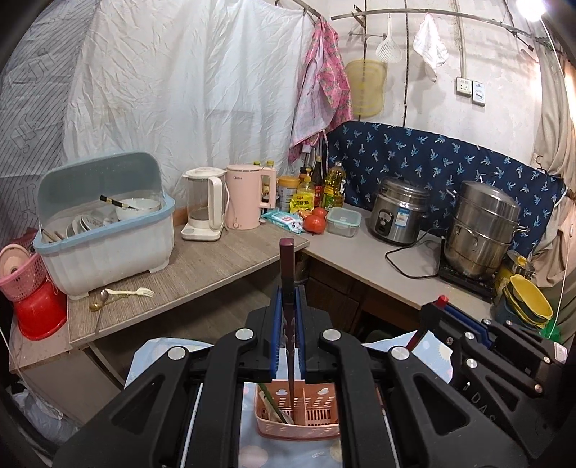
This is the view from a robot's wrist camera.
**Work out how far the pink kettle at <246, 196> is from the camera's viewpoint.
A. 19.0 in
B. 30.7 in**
B

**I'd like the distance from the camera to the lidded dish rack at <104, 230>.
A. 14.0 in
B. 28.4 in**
A

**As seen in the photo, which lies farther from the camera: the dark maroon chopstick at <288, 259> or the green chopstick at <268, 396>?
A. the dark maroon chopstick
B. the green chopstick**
B

